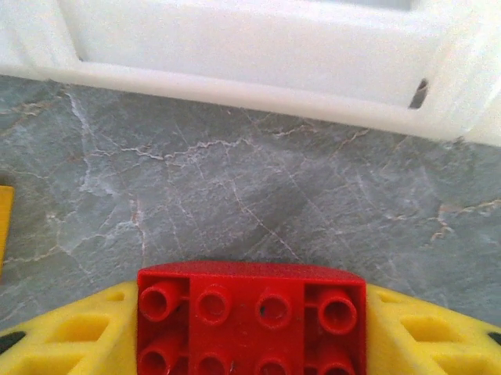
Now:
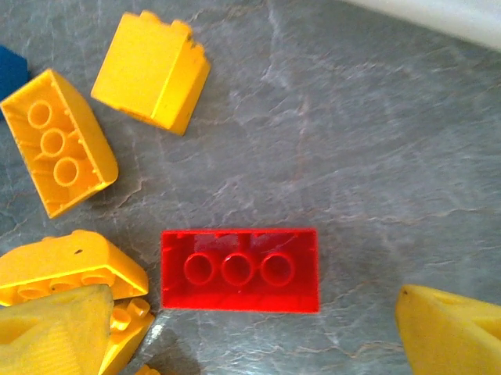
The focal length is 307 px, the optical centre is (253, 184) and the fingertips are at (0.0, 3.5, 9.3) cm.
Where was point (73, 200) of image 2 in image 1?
out of view
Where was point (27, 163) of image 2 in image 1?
out of view
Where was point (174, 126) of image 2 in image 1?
out of view
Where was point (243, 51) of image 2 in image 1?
[51, 159]
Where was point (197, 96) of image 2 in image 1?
[3, 231]
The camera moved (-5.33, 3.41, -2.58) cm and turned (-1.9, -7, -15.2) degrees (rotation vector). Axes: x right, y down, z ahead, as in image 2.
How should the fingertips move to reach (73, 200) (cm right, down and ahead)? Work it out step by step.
In image 1: out of view, so can't triangulate
Depth by eye: about 13.5 cm
Right of the camera = (x - centre x) * depth / focal length = (73 - 253) * 13.5 / 307 = -7.9 cm
Down from the camera = (y - centre y) * depth / focal length = (200 - 184) * 13.5 / 307 = 0.7 cm
Offset = (right, down, depth) - fingertips = (-7.9, 0.7, 13.5) - (0.0, 3.5, 9.3) = (-7.9, -2.8, 4.2) cm
Would closing now pinch that exact spot? no
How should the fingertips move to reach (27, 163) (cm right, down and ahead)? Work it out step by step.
In image 1: out of view, so can't triangulate
Depth by eye: about 14.1 cm
Right of the camera = (x - centre x) * depth / focal length = (27 - 253) * 14.1 / 307 = -10.4 cm
Down from the camera = (y - centre y) * depth / focal length = (163 - 184) * 14.1 / 307 = -1.0 cm
Offset = (right, down, depth) - fingertips = (-10.4, -1.0, 14.1) - (0.0, 3.5, 9.3) = (-10.4, -4.5, 4.8) cm
Would closing now pinch that exact spot? no
